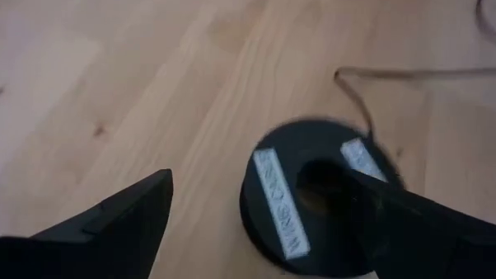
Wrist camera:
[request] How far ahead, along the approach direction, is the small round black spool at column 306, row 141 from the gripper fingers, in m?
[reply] About 0.017 m.
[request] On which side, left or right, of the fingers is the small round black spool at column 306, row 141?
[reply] Easy: right.
